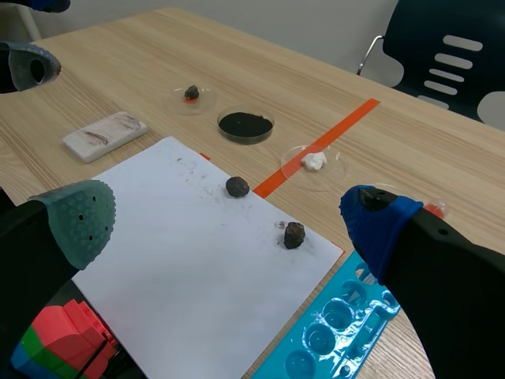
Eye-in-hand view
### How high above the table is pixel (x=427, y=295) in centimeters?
21.5cm

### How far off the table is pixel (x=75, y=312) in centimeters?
1.8cm

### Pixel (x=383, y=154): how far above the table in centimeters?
0.0cm

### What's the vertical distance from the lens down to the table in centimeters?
29.2cm

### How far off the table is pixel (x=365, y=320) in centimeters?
1.7cm

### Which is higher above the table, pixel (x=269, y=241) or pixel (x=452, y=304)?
Pixel (x=452, y=304)

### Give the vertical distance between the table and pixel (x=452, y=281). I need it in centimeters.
22.7cm

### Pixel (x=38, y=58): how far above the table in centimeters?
20.3cm

